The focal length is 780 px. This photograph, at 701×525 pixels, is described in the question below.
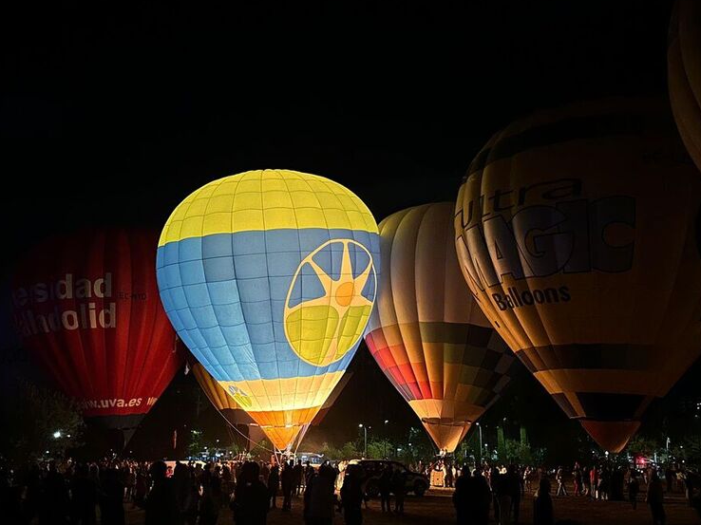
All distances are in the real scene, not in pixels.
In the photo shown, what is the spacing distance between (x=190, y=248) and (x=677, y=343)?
13970mm

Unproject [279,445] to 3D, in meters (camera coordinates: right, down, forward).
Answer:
(-2.14, 5.53, 23.32)

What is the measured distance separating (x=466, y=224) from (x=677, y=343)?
6.04 m

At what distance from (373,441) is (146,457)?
18953 mm

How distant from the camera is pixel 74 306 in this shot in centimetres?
2991

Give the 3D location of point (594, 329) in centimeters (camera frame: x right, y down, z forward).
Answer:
(558, 154, 1758)

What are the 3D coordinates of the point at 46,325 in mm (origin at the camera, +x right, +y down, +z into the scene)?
(-11725, 2425, 30280)

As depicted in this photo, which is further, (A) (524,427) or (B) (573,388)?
(A) (524,427)

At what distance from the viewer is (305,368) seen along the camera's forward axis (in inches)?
912

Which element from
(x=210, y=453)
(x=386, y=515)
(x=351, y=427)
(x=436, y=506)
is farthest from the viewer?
(x=351, y=427)

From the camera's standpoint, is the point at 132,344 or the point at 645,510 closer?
the point at 645,510

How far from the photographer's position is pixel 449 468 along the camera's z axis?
33.8 m

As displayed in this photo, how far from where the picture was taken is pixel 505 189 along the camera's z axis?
1899cm

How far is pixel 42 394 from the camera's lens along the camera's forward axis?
35.7 m

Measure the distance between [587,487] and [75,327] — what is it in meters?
19.6

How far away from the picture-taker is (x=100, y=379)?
29.9 meters

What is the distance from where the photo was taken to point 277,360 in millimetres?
22718

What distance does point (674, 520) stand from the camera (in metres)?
16.5

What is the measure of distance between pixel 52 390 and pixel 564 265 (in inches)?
1050

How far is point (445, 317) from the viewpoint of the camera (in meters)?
27.3

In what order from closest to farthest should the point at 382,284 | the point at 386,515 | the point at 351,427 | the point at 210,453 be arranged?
the point at 386,515 < the point at 382,284 < the point at 210,453 < the point at 351,427

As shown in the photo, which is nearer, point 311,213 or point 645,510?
point 645,510

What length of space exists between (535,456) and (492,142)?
138ft
